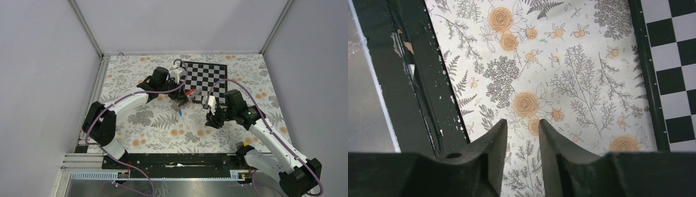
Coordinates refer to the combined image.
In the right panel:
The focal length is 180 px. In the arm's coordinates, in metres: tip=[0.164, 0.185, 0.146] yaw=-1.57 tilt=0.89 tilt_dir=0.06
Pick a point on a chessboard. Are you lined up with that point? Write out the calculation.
Chessboard: pixel (676, 61)
Where the gripper would land if it went straight down: (531, 112)
Gap right in the image: about 0.211 m
Gap up in the image: about 0.074 m
Image right, in the arm's axes = (cos(yaw), sin(yaw)) = (cos(-1.57), sin(-1.57)) = (0.001, -1.000)
Image up, in the arm's axes = (-sin(yaw), cos(yaw)) = (1.000, 0.001)
Move = gap right * image right + gap up * image up = 0.211 * (0.001, -1.000) + 0.074 * (1.000, 0.001) = (0.074, -0.211) m
Goal = tip + move = (0.164, 0.185) + (0.074, -0.211) = (0.238, -0.026) m
Distance to move = sqrt(0.074^2 + (-0.211)^2) = 0.224 m
Lined up (within 0.02 m)? 0.224 >= 0.02, so no
